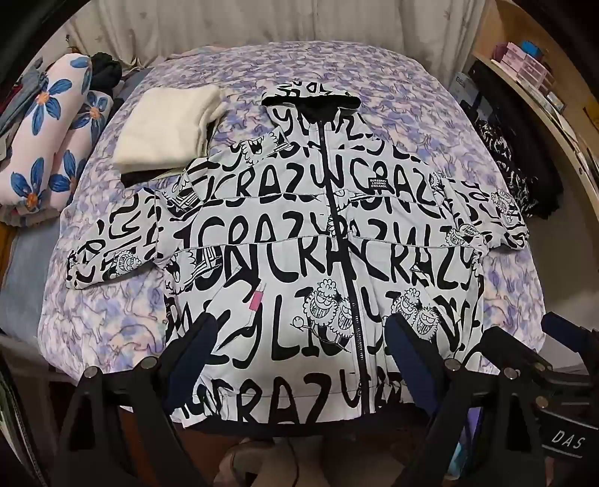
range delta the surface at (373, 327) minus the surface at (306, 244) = -68 mm
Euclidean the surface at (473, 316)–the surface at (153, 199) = 689 mm
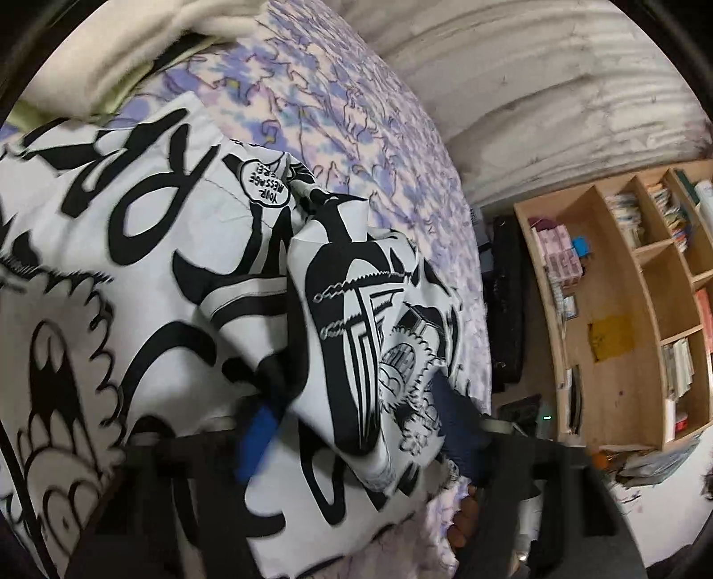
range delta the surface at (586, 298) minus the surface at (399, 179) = 529 mm
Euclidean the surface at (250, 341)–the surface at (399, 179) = 424 mm
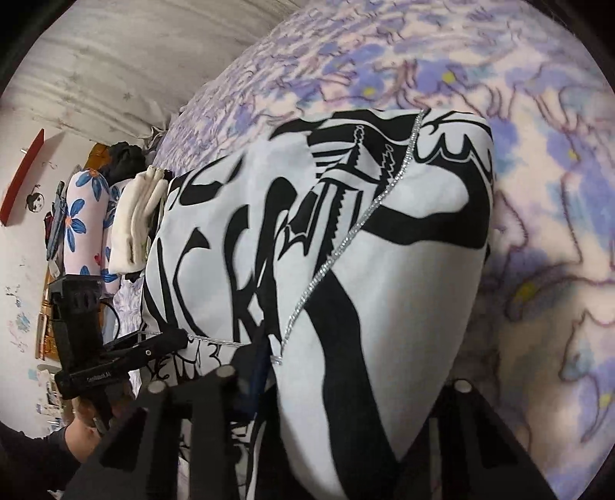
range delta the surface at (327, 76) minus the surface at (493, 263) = 128 mm
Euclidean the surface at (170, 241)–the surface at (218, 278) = 70 mm
